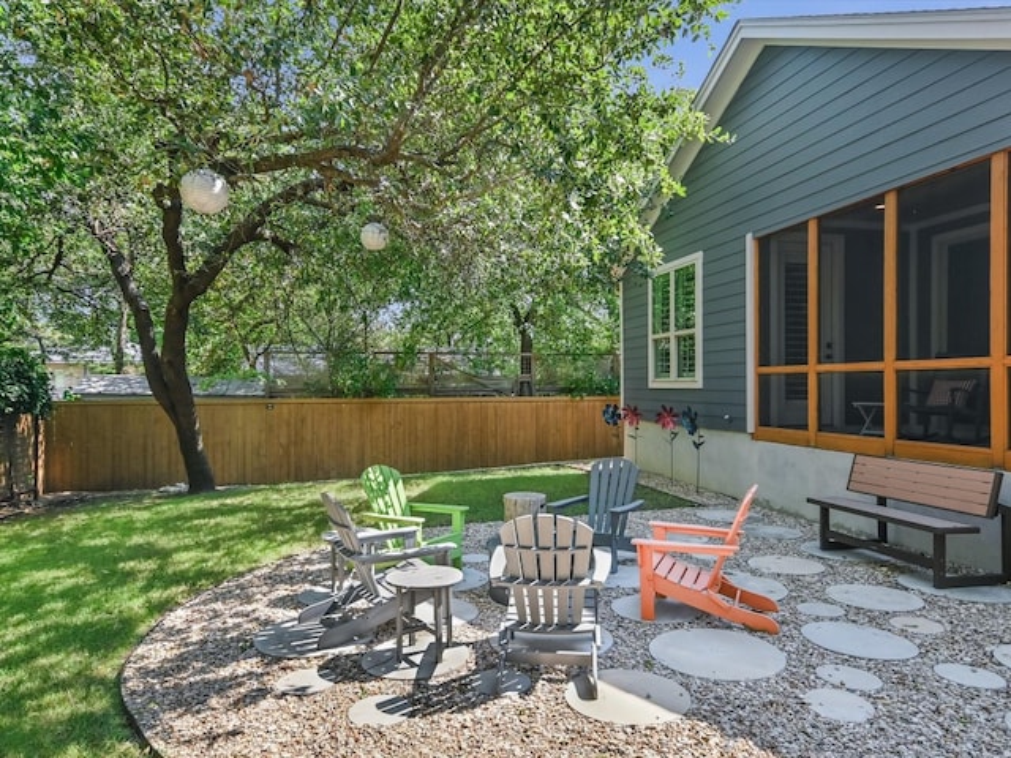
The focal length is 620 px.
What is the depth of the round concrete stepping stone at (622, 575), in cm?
457.8
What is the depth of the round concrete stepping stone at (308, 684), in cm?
298.6
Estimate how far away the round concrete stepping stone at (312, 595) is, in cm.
423.6
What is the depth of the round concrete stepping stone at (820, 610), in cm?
388.1
